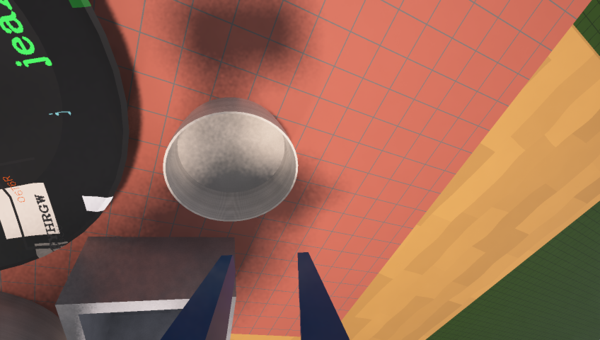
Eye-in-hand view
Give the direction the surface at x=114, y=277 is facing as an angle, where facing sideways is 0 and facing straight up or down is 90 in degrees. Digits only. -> 0
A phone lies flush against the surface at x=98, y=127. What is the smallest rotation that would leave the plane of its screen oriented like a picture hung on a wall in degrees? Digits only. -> 61
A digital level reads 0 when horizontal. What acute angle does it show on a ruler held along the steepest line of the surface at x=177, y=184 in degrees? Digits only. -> 84
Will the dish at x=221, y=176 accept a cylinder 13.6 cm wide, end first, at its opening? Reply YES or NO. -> NO
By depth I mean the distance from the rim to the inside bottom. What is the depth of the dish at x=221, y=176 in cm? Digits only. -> 2.1
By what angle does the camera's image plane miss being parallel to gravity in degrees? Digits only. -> 54
